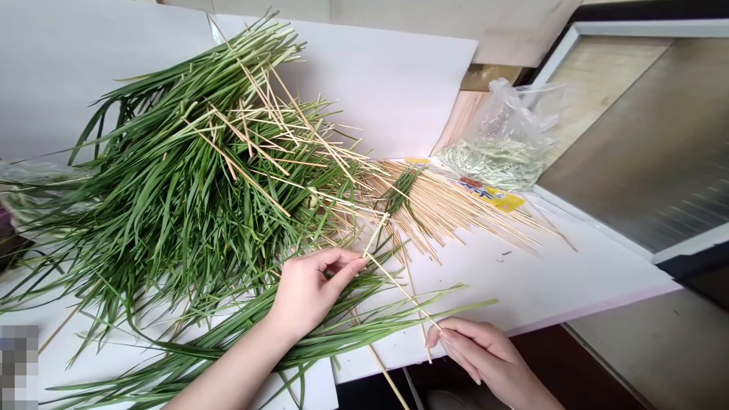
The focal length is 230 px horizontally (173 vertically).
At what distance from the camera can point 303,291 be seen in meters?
0.218

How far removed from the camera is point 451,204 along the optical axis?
52.0cm

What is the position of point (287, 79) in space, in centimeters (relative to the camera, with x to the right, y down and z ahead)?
(-16.6, -35.6, 48.9)

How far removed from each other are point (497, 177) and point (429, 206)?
22.7 centimetres

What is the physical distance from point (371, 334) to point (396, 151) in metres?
0.663

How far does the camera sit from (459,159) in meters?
0.637

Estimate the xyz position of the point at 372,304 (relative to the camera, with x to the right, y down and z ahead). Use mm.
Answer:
(9, 178, 319)

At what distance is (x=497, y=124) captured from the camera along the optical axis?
1.751 ft

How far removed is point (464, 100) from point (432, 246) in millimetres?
524

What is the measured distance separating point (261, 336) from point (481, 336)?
213mm

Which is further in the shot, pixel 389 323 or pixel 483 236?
pixel 483 236

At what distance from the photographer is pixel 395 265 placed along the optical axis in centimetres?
37.1

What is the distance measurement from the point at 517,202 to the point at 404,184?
26.3 centimetres

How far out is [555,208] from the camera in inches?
22.04

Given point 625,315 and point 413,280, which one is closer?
point 413,280

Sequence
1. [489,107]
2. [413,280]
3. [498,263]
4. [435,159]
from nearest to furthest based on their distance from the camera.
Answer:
1. [413,280]
2. [498,263]
3. [489,107]
4. [435,159]

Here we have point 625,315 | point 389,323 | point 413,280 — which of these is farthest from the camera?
point 625,315

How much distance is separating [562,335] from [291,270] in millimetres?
2098

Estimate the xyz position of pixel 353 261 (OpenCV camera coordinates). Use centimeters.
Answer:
(-1.2, 8.4, 26.3)

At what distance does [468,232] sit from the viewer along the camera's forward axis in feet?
1.499

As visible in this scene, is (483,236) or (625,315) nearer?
(483,236)

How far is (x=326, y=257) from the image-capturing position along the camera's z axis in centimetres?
24.0

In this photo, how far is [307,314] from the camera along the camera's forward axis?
21.4 centimetres
